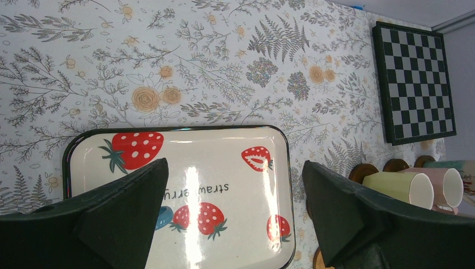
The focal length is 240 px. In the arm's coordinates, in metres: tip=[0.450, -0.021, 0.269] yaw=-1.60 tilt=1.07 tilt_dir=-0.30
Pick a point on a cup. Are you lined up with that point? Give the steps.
Cup: pixel (406, 186)
Where the gripper would land if it went straight down: (166, 168)
Offset right in the picture: about 0.425 m
Offset up in the picture: about -0.033 m
Picture right, in the arm's axes = (cos(yaw), sin(yaw)) = (cos(-1.60), sin(-1.60)) = (-0.029, -1.000)
Picture up, in the arm's axes = (-sin(yaw), cos(yaw)) = (1.000, -0.029)
Move = offset right * picture right + offset up * picture up = 0.425 * (-0.029, -1.000) + (-0.033) * (1.000, -0.029) = (-0.045, -0.424) m
Target = tip + move = (0.450, -0.021) + (-0.045, -0.424) = (0.405, -0.445) m
Length of the move = sqrt((-0.045)^2 + (-0.424)^2) = 0.426 m
Lined up (within 0.02 m)? 0.426 >= 0.02, so no
